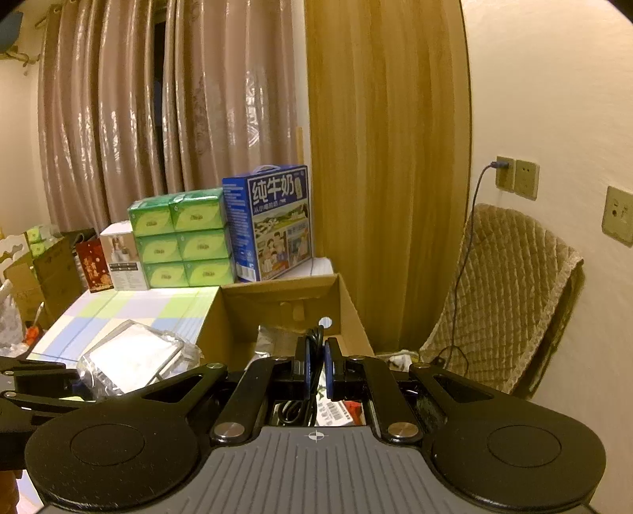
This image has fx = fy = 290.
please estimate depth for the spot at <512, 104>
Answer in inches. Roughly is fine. About 21 in
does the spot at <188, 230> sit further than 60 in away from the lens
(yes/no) No
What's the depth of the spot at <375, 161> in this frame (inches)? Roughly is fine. About 31 in
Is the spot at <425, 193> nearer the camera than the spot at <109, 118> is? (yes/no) Yes
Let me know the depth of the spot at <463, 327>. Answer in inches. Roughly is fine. About 31 in
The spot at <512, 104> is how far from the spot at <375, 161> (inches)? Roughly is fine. About 17 in
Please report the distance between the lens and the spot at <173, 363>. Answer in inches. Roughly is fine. About 7 in
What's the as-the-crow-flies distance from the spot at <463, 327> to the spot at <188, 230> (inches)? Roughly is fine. About 32 in
